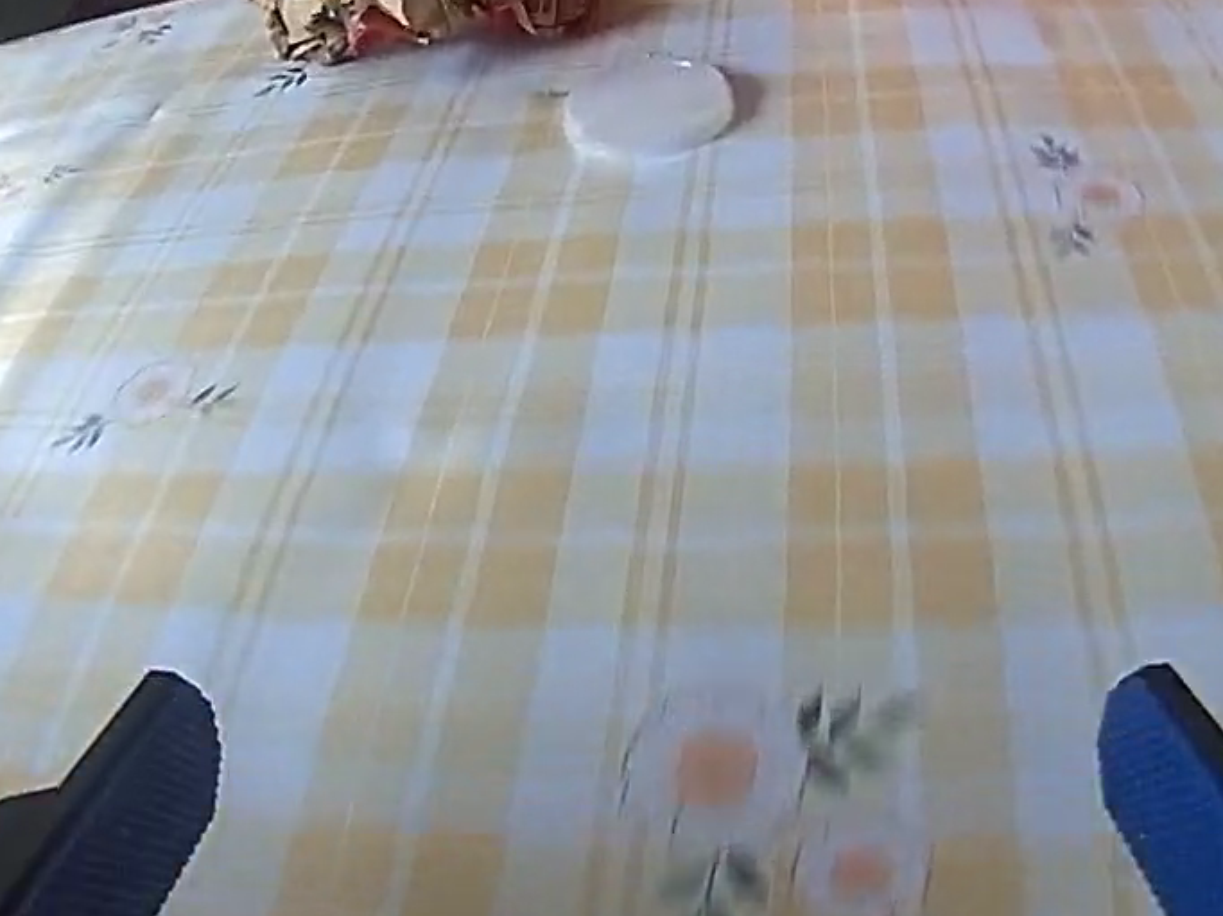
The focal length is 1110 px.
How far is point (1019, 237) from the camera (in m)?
0.34
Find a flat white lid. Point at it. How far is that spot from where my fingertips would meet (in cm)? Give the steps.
Where the fingertips would meet: at (672, 680), depth: about 12.9 cm
Flat white lid: at (653, 108), depth: about 41.7 cm
Forward = object depth - fingertip depth = 41.7 - 12.9 = 28.8 cm
Right of the fingertips: about -0.5 cm
Down from the fingertips: about -13.9 cm
Total distance = sqrt(forward^2 + right^2 + down^2) = sqrt(28.8^2 + (-0.5)^2 + (-13.9)^2) = 32.0 cm
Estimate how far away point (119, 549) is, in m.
0.29
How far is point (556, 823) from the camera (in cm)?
21.7
